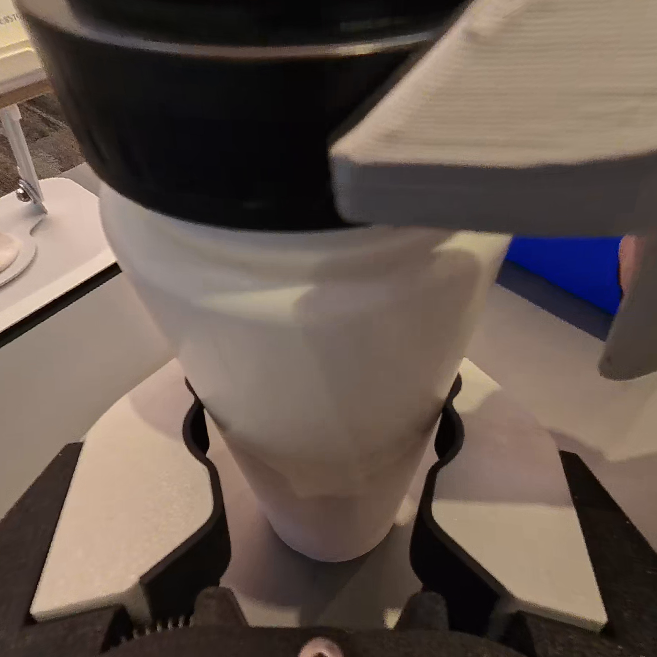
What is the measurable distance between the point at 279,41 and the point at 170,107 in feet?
0.038

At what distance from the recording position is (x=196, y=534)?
64mm

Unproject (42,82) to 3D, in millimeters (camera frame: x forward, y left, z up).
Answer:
(251, 163, 136)

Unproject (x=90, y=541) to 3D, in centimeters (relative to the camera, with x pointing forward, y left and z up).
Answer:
(6.2, 4.0, -3.6)

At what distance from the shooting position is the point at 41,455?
230mm

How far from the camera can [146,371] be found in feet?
0.883

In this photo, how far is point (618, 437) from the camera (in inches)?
9.01

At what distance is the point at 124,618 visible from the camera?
0.177 ft

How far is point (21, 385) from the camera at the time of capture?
0.265m

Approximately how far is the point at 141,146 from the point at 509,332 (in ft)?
0.923

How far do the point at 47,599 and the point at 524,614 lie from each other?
2.75 inches

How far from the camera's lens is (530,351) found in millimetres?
273

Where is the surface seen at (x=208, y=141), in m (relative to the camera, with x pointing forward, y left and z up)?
(0.042, 0.012, 0.017)

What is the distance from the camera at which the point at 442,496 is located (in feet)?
0.241

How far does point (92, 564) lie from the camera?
0.059 meters
